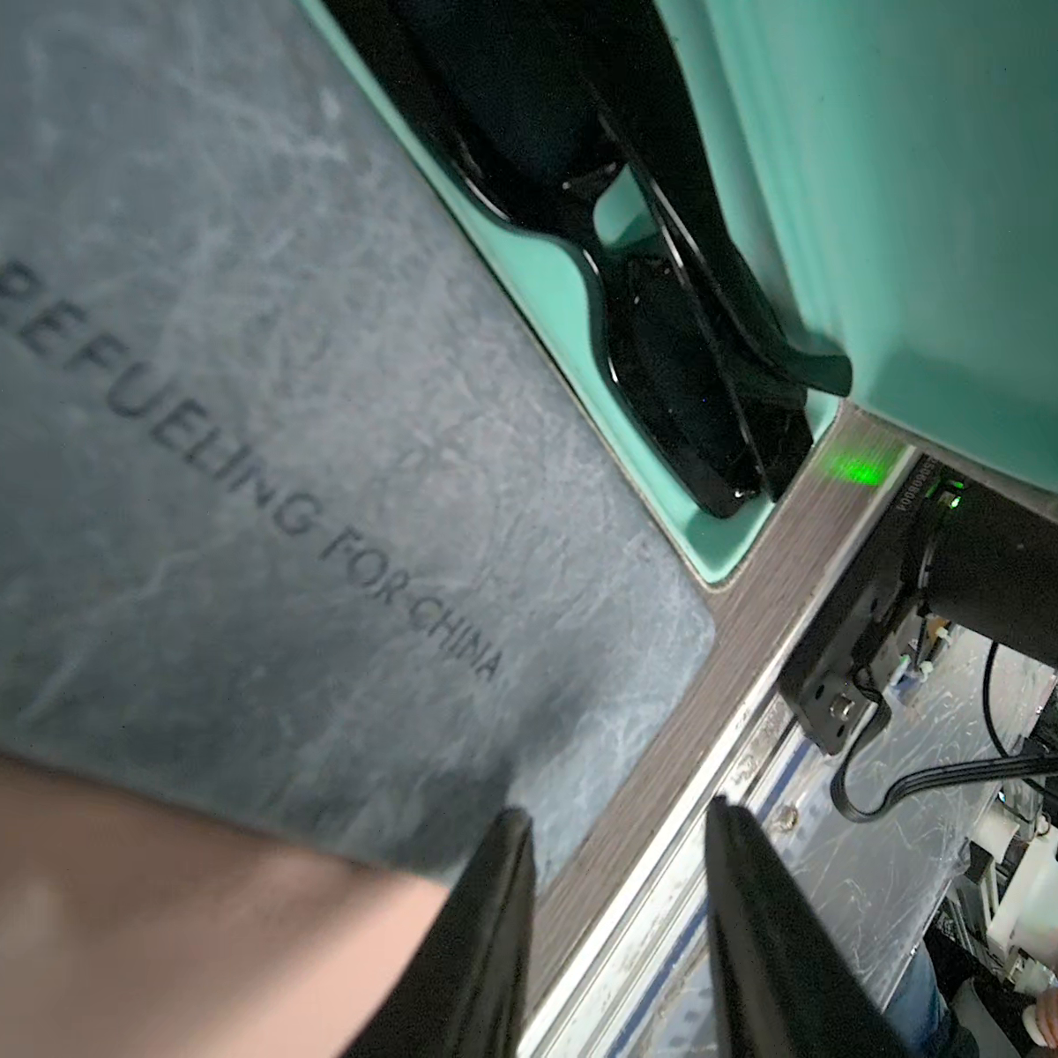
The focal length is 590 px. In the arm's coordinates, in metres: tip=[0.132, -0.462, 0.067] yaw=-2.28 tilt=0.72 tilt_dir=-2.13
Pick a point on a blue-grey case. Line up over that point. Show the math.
Blue-grey case: at (164, 413)
Where the gripper would land: (560, 789)
Gap right in the picture: about -0.042 m
Gap up in the picture: about 0.071 m
Picture right, in the arm's axes = (cos(yaw), sin(yaw)) = (cos(-2.28), sin(-2.28)) = (-0.651, -0.759)
Picture up, in the arm's axes = (-sin(yaw), cos(yaw)) = (0.759, -0.651)
Move = gap right * picture right + gap up * picture up = -0.042 * (-0.651, -0.759) + 0.071 * (0.759, -0.651) = (0.081, -0.014) m
New position = tip + move = (0.132, -0.462) + (0.081, -0.014) = (0.213, -0.476) m
Length of the move = sqrt(0.081^2 + (-0.014)^2) = 0.082 m
Lined up to begin with (within 0.02 m)? 0.082 >= 0.02, so no
